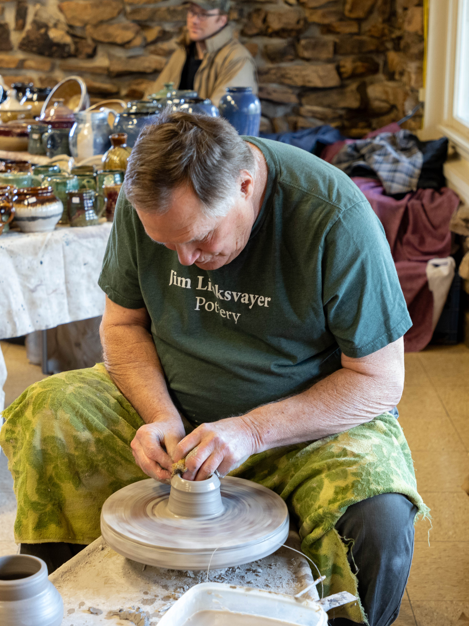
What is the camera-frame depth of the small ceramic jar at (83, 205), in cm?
262.7
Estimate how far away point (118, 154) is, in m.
2.83
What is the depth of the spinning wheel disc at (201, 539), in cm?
133.7
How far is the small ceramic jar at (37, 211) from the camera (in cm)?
250.2
